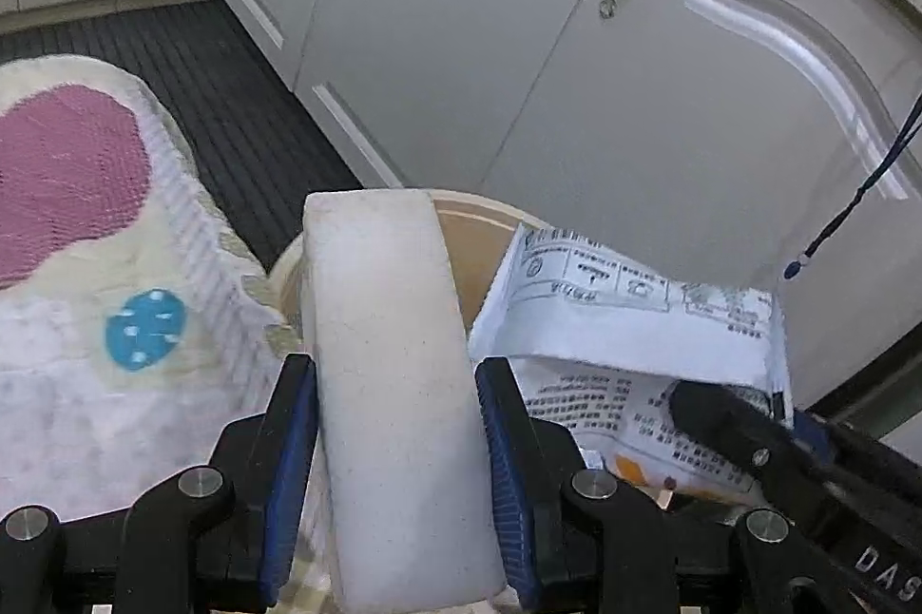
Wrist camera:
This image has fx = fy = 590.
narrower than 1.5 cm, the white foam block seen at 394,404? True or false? False.
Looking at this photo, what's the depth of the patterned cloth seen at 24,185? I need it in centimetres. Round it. Approximately 22 cm.
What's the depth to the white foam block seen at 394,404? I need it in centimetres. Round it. Approximately 11 cm.
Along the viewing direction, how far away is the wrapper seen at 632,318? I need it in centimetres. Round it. Approximately 18 cm.
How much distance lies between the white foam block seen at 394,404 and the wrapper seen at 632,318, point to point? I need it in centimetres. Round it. Approximately 10 cm.
